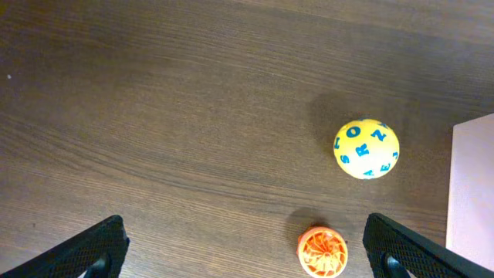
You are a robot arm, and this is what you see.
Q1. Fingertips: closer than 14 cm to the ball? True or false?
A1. False

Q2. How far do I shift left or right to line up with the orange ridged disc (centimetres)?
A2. 7.8 cm right

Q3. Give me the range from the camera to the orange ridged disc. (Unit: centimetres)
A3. 26.3 cm

